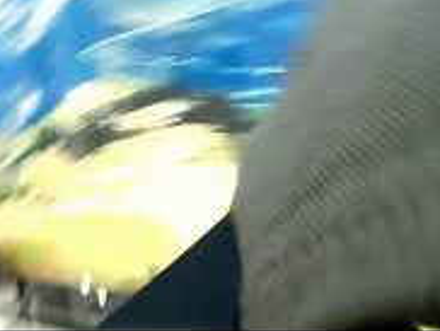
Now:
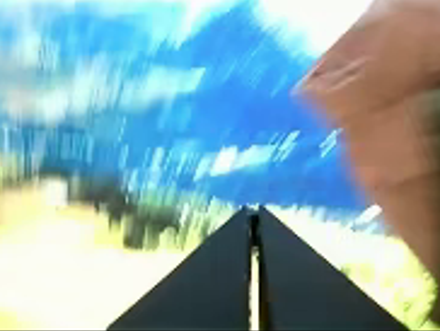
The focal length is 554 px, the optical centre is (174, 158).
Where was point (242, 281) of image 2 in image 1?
on the gripper
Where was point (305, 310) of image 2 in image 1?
on the gripper
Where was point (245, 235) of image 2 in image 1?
on the gripper
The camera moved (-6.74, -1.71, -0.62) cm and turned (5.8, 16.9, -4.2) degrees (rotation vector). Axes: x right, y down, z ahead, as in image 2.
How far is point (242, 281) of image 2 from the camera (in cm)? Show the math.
In image 1: it moves with the camera, so can't triangulate
Depth by eye: about 11.7 cm
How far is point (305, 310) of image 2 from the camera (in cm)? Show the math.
In image 1: it moves with the camera, so can't triangulate
Depth by eye: about 10.3 cm
